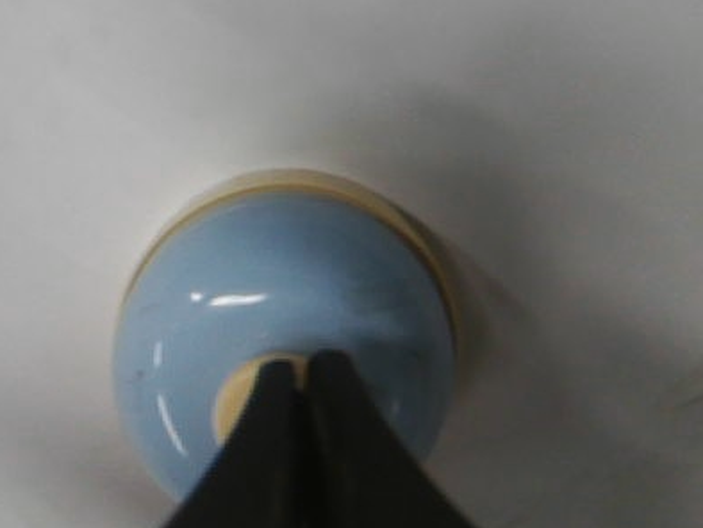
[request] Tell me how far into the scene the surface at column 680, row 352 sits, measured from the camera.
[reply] 0.177 m
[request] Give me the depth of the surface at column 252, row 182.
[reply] 0.162 m
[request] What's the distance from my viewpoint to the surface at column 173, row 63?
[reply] 0.161 m
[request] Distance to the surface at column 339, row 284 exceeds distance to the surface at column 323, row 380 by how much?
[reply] 0.028 m
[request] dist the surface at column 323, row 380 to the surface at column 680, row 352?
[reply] 0.097 m
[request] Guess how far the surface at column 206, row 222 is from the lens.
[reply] 0.142 m
